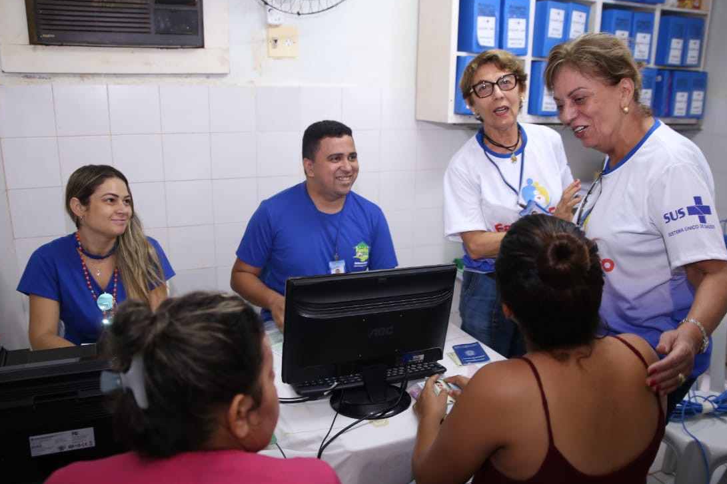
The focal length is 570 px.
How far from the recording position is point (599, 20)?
9.96ft

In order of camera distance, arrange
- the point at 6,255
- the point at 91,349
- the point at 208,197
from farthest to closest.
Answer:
the point at 208,197 → the point at 6,255 → the point at 91,349

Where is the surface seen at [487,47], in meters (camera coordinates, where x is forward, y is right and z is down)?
(2.82, 0.62, -0.97)

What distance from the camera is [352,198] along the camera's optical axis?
2.41 meters

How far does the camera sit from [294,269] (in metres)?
2.26

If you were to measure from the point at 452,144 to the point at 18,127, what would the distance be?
2164mm

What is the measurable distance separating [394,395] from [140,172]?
176 cm

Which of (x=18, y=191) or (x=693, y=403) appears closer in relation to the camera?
(x=693, y=403)

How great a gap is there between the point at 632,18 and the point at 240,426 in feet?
10.3

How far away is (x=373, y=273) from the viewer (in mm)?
1462

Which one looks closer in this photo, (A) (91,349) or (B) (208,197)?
(A) (91,349)

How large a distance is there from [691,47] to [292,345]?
124 inches

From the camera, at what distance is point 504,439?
3.63 feet

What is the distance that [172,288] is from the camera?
2.89 m

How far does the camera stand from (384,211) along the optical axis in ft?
10.6

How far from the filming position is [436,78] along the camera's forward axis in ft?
9.64

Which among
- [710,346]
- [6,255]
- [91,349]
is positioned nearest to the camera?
[91,349]

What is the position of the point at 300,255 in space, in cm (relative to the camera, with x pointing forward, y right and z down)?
(224, -25, 5)

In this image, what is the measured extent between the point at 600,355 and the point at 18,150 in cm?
247

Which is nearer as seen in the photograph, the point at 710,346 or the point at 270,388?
the point at 270,388

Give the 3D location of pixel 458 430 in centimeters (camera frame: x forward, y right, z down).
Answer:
(115, 19, 38)

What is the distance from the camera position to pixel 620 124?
162 cm

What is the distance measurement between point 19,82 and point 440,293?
2.06m
